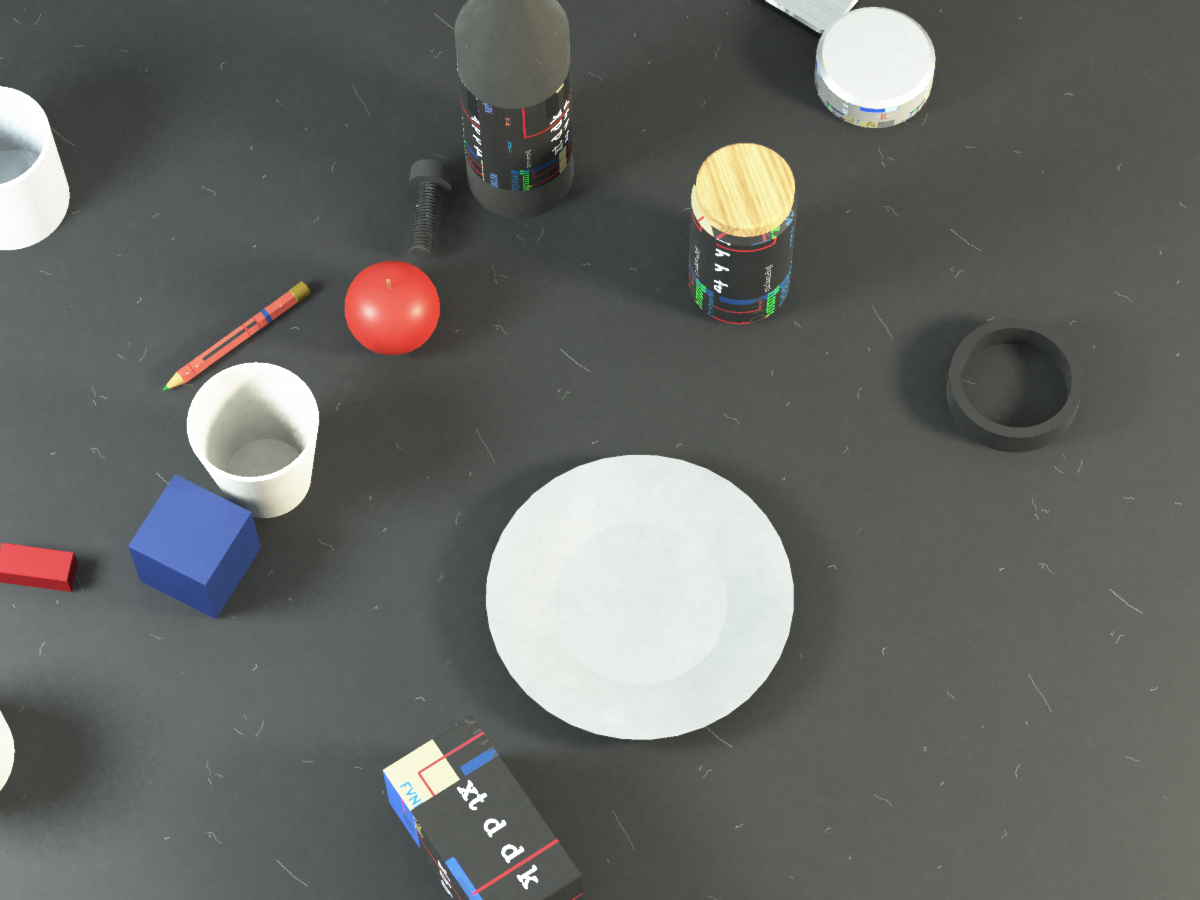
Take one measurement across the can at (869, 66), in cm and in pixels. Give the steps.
Actual span ≈ 8.4 cm
Endpoints: (816, 61), (933, 73)
Span in pixels = √((933 − 816)² + (73 − 61)²) = 118 px
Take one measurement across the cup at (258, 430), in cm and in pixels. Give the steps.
Actual span ≈ 10.1 cm
Endpoints: (218, 373), (304, 494)
Span in pixels = √((304 − 218)² + (494 − 373)²) = 148 px
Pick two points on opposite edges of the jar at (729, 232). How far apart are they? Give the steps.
Actual span ≈ 6.9 cm
Endpoints: (690, 231), (793, 235)
Span in pixels = √((793 − 690)² + (235 − 231)²) = 103 px
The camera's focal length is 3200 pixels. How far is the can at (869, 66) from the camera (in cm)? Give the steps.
Depth = focal length × actual span ÷ span in pixels = 3200 × 8.4 ÷ 118 = 227.8 cm
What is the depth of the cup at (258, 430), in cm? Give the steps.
Depth = focal length × actual span ÷ span in pixels = 3200 × 10.1 ÷ 148 = 218.4 cm
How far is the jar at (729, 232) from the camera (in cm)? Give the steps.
Depth = focal length × actual span ÷ span in pixels = 3200 × 6.9 ÷ 103 = 214.4 cm
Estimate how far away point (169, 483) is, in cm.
211.8
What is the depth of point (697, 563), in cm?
215.0
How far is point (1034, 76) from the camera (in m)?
2.31
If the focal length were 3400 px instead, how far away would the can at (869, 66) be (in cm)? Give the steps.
Depth = focal length × actual span ÷ span in pixels = 3400 × 8.4 ÷ 118 = 242.0 cm
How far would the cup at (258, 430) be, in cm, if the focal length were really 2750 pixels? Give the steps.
Depth = focal length × actual span ÷ span in pixels = 2750 × 10.1 ÷ 148 = 187.7 cm
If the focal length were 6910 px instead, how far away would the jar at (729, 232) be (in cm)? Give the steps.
Depth = focal length × actual span ÷ span in pixels = 6910 × 6.9 ÷ 103 = 462.9 cm
